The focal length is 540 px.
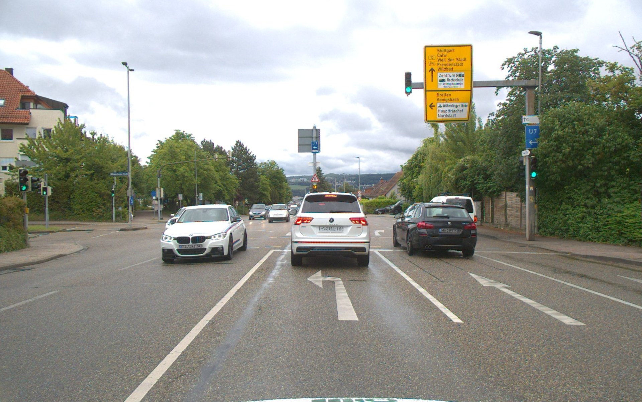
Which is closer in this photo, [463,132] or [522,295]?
[522,295]

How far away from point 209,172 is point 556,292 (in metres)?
71.8

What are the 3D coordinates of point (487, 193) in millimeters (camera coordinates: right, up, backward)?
(9288, 257, -31076)

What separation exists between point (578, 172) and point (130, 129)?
89.7ft

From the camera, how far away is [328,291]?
29.0 ft

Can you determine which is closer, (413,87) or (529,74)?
(413,87)

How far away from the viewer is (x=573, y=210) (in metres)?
21.3

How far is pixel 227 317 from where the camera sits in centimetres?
693

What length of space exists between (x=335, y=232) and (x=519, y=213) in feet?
62.0

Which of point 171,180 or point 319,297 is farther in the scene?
point 171,180

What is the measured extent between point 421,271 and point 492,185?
20366 mm

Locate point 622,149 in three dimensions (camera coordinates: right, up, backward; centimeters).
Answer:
(1089, 167, -1988)

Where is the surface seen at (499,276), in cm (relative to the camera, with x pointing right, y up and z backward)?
(353, -153, -1099)

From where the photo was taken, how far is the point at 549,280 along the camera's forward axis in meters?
10.5

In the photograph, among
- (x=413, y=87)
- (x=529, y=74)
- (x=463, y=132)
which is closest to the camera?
(x=413, y=87)

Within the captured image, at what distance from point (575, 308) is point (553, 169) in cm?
1446

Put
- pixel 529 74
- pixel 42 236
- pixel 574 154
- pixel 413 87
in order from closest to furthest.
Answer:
pixel 574 154 → pixel 413 87 → pixel 529 74 → pixel 42 236

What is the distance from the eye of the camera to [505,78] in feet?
87.5

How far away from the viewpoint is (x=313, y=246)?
1161cm

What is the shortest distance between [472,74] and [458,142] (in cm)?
1380

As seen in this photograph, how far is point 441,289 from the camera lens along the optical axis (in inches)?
362

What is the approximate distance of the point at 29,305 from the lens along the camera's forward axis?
838 cm

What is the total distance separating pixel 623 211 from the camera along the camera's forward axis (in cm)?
1913
